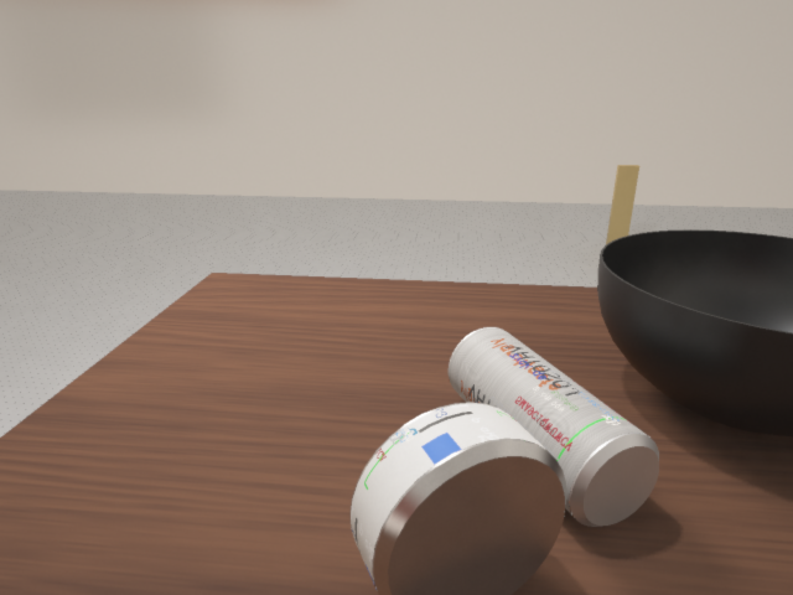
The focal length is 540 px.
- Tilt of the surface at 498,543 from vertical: 0 deg
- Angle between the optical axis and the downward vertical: 68 deg
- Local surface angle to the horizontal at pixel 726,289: 64 deg
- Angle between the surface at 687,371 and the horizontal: 70 deg
